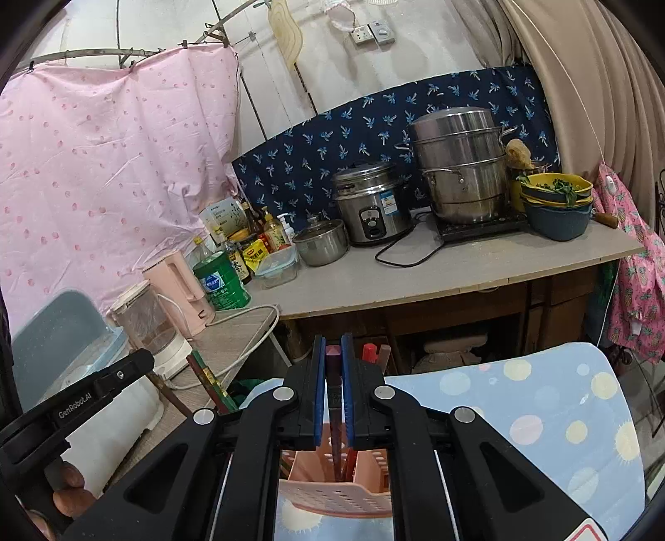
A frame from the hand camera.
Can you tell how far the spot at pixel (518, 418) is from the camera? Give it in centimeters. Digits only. 24.0
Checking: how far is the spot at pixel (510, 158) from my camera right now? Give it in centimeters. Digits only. 61.0
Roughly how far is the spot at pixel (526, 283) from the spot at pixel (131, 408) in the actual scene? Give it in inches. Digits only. 37.2
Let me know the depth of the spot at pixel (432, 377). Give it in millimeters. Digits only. 372
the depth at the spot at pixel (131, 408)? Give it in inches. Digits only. 12.3
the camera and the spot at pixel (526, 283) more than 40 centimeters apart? Yes
